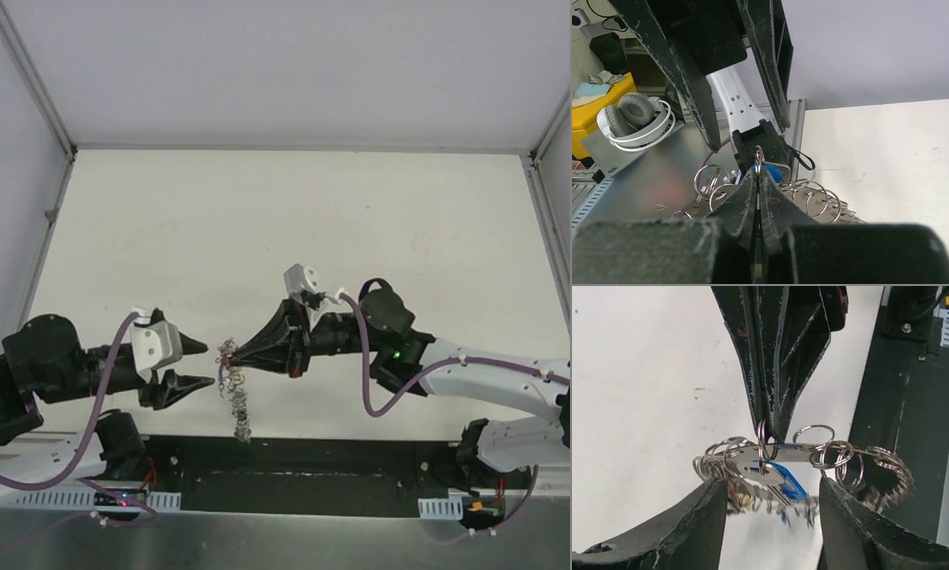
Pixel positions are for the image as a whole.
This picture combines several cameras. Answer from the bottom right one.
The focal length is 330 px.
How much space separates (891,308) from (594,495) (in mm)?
508

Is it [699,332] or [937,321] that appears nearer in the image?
[937,321]

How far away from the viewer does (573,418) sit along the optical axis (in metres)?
0.524

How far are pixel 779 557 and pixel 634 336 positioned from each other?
1.390 ft

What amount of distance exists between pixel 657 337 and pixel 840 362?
0.984 ft

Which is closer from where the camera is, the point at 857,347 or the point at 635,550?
the point at 635,550

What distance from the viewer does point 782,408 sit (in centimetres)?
16.9

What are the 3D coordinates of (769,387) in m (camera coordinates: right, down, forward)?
(0.004, -0.018, 0.156)

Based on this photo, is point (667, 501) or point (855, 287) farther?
point (855, 287)

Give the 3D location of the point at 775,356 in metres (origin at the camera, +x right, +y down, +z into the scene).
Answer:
(0.007, -0.032, 0.152)

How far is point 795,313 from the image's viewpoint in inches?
6.94

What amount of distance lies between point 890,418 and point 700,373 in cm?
28.7

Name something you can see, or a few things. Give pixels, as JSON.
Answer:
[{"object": "keyring", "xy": [829, 454]}, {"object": "blue-headed key", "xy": [791, 487]}]

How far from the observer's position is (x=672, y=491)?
0.451 meters

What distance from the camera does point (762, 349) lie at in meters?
0.149

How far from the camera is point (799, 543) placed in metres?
0.397

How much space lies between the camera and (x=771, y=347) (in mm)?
150

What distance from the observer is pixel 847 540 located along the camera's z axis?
89 millimetres
